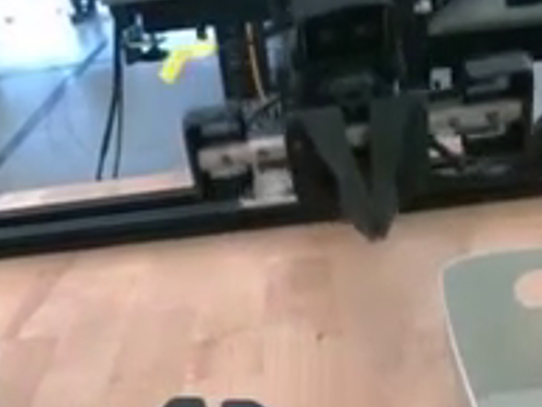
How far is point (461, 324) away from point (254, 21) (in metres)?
0.771

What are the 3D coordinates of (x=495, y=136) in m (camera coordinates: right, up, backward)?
(0.118, 0.035, -0.517)

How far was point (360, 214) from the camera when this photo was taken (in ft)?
1.499

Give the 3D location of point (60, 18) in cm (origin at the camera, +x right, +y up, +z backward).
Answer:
(-113.5, 98.7, -485.3)

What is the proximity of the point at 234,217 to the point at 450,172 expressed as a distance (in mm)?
172

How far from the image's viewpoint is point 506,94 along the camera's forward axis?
1.664 feet

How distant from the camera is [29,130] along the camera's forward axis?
3799mm

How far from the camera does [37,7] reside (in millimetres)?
4824

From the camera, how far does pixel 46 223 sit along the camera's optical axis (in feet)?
2.654

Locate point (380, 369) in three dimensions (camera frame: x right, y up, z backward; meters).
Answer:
(0.061, -0.095, -0.529)

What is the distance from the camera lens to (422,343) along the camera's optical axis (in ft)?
1.809

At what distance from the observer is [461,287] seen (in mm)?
468

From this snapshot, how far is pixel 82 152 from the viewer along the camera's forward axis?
3.412 metres

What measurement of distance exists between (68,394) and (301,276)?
19.9cm

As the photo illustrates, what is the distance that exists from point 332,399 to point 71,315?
0.752 feet

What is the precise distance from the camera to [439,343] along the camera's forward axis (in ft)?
1.802

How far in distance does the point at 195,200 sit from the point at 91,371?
0.261 metres
